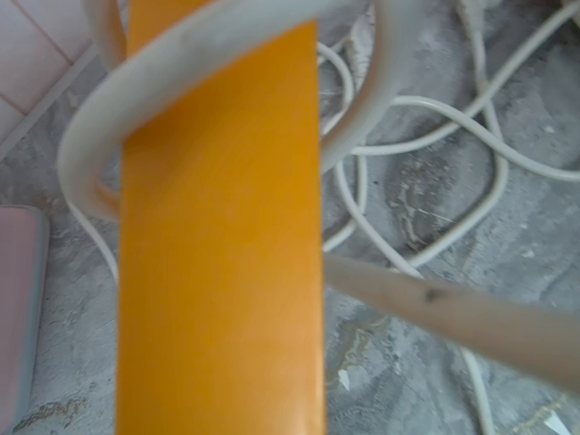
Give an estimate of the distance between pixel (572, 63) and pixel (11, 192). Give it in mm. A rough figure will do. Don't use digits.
four hundred ninety-five millimetres

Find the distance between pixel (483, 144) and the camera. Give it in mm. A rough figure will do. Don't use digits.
three hundred three millimetres

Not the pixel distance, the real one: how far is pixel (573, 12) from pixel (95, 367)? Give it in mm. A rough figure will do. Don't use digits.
four hundred fifty-seven millimetres

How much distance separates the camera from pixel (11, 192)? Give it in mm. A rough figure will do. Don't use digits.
two hundred ninety millimetres

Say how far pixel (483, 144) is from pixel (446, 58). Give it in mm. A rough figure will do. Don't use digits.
seventy-five millimetres

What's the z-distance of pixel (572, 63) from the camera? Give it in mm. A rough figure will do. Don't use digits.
three hundred fifteen millimetres

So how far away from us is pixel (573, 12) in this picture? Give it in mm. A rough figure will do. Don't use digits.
three hundred seven millimetres

